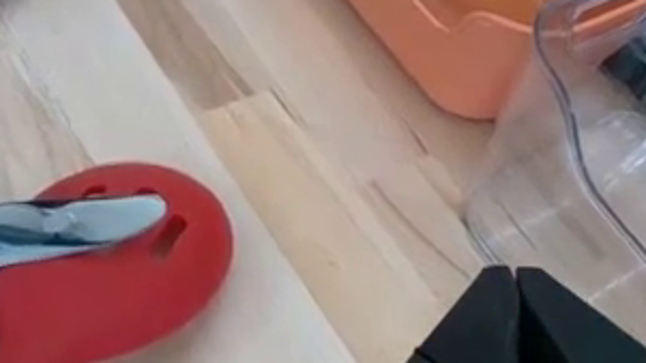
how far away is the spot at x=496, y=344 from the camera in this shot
7.5 cm or so.
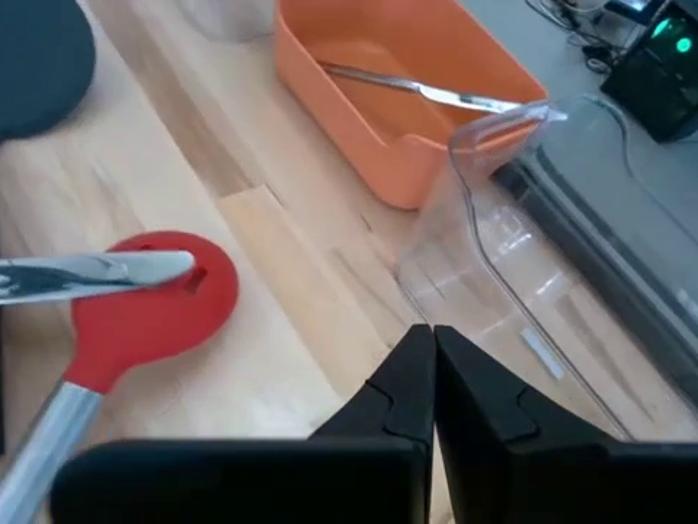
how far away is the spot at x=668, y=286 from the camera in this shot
34.4 cm or so.
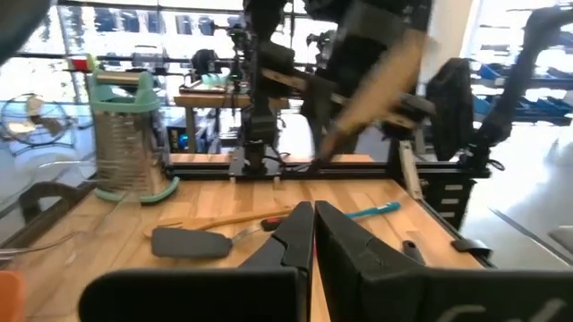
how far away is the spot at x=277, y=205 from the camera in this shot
61.4 cm or so.
